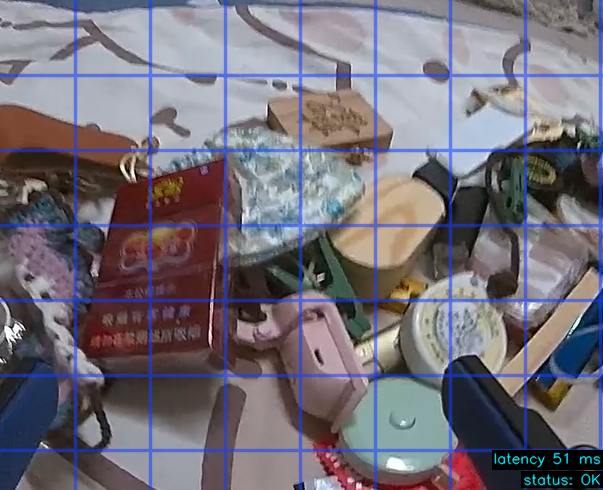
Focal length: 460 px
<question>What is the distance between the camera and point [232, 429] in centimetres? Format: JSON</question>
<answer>{"answer_cm": 17.0}</answer>
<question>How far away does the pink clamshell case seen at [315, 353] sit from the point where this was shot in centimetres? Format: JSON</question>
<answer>{"answer_cm": 17.2}</answer>
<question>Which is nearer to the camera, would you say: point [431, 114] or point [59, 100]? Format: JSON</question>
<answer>{"answer": "point [59, 100]"}</answer>
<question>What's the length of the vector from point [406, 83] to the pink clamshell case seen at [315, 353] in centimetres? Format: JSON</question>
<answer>{"answer_cm": 27.1}</answer>
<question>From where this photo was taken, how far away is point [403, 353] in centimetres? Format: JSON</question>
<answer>{"answer_cm": 19.4}</answer>
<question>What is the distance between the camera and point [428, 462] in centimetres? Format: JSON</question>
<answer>{"answer_cm": 15.5}</answer>
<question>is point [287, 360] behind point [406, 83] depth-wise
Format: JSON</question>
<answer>{"answer": false}</answer>
